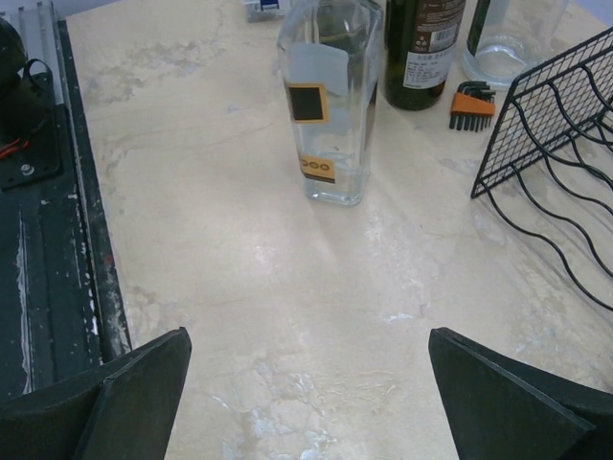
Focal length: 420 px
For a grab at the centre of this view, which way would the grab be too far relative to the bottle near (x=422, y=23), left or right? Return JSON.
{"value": "left"}
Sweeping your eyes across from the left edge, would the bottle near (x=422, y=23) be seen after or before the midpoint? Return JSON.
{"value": "after"}
